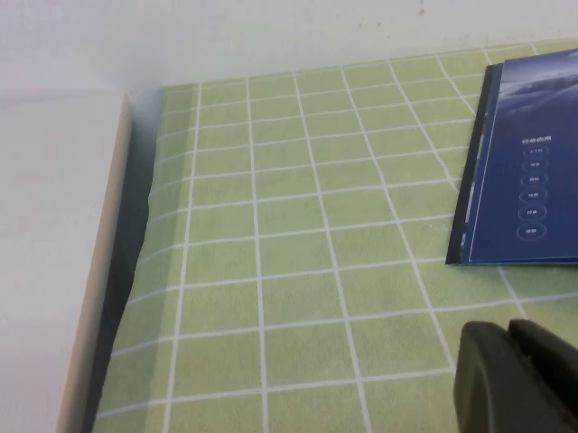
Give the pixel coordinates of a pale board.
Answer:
[54, 271]

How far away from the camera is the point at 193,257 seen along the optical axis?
0.369 meters

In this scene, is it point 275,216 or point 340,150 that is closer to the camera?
point 275,216

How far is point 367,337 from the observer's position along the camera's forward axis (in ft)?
1.013

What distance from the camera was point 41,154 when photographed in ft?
1.600

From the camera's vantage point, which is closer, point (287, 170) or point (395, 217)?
point (395, 217)

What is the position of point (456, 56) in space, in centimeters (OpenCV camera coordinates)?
(18.3, -18.0, 58.6)

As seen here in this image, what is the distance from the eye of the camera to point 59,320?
33.4cm

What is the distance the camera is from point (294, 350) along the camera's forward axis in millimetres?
305

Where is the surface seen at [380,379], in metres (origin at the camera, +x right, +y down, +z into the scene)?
(0.050, 0.081, 0.288)

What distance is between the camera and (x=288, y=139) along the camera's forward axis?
1.577ft

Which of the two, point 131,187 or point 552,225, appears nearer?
point 552,225

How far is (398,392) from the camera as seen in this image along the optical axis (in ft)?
0.921

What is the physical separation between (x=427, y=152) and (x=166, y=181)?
21.6 centimetres

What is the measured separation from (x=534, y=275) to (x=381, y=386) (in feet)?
0.415

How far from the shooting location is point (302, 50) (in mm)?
571

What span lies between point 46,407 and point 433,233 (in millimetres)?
258

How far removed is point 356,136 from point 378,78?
11.6 cm
